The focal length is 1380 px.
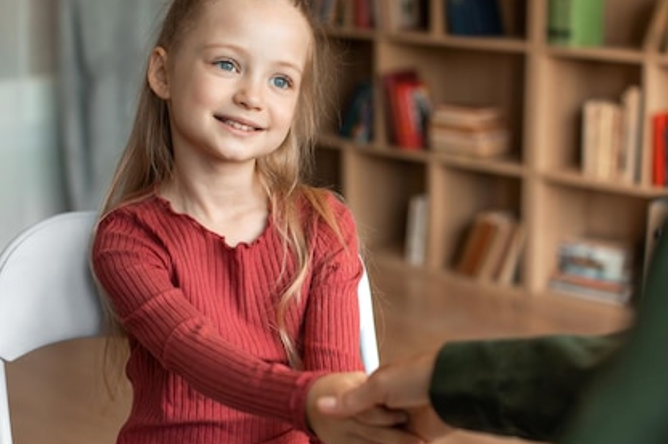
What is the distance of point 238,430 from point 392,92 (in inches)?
125

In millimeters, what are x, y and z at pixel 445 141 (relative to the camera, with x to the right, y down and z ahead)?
(373, -268, 4612)

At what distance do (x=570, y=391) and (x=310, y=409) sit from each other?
40 cm

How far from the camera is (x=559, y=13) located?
14.0ft

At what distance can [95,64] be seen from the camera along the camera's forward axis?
474 cm

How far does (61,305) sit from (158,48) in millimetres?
350

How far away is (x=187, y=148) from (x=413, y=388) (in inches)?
26.8

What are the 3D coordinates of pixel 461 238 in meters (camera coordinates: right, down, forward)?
(0.45, 0.06, 4.81)

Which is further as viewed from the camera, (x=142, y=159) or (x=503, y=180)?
(x=503, y=180)

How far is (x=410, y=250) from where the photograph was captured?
4.81 meters

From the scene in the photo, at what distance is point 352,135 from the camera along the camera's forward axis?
4937 millimetres

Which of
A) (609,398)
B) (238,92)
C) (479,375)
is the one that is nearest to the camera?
(609,398)

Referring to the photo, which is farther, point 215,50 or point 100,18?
point 100,18

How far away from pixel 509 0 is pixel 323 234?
311 centimetres

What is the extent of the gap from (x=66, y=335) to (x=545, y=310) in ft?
8.72

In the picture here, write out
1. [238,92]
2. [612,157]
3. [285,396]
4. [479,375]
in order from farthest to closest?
[612,157] → [238,92] → [285,396] → [479,375]

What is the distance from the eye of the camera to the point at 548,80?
14.4ft

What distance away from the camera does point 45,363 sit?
3.76m

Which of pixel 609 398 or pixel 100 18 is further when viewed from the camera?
pixel 100 18

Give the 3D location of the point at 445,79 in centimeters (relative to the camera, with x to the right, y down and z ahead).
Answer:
(40, -51, 490)

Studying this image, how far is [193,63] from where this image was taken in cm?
171

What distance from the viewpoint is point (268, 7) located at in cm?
171

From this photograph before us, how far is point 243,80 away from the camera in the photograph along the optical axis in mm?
1695
